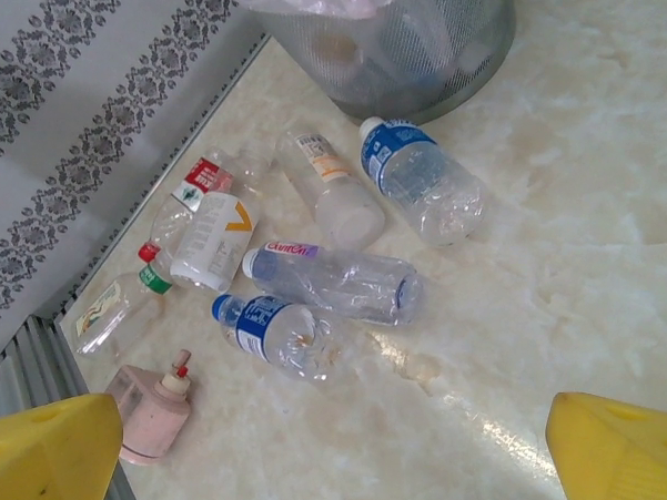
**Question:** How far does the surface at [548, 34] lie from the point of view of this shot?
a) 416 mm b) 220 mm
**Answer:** a)

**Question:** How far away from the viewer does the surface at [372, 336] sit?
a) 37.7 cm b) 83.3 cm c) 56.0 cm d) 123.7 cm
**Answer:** a)

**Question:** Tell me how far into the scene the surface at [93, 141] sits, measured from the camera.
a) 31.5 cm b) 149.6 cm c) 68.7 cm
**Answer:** c)

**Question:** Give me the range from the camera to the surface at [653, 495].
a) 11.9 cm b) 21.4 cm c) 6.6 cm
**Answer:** c)

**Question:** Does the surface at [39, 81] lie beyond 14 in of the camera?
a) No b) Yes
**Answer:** b)

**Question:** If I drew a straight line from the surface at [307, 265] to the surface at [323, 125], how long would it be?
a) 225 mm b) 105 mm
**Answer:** a)

